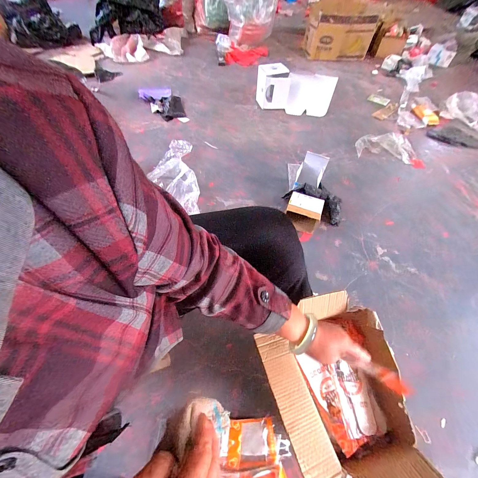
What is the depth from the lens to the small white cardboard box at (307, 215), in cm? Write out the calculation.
Opposite edges: (309, 196), (299, 231)
True size parallel to the image plane ≈ 14.9 cm
Size in the image = sqrt((309 - 299)^2 + (231 - 196)^2) = 36 px
Focal length ≈ 220 px
Distance from the camera = focal length * true size / size in the image = 220 * 14.9 / 36 = 91.1 cm
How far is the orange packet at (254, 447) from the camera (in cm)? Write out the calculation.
Opposite edges: (221, 456), (279, 456)
True size parallel to the image plane ≈ 14.5 cm
Size in the image = 279 - 221 = 58 px
Distance from the camera = focal length * true size / size in the image = 220 * 14.5 / 58 = 55.0 cm
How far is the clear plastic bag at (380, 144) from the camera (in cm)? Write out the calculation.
Opposite edges: (354, 144), (415, 153)
True size parallel to the image plane ≈ 32.4 cm
Size in the image = sqrt((415 - 354)^2 + (153 - 144)^2) = 62 px
Distance from the camera = focal length * true size / size in the image = 220 * 32.4 / 62 = 115.0 cm
